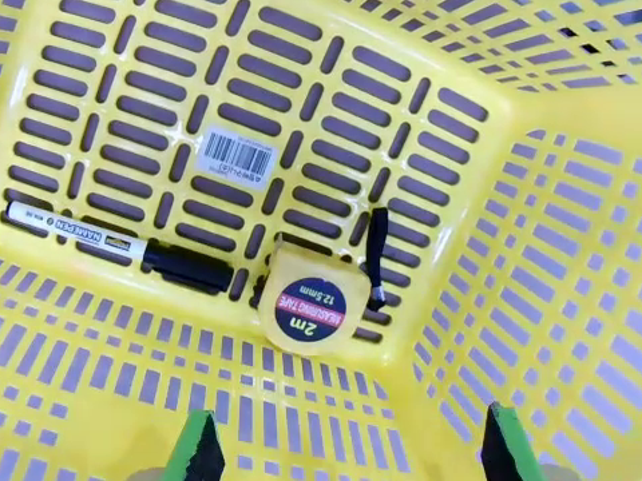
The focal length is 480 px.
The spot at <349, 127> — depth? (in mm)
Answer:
about 260 millimeters
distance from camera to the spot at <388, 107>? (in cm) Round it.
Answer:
about 26 centimeters
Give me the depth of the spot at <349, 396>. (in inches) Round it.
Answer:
about 11 inches
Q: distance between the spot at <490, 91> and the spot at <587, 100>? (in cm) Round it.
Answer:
about 7 centimeters
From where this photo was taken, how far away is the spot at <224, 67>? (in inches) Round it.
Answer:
about 9 inches
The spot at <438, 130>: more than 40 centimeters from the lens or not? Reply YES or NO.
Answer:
NO
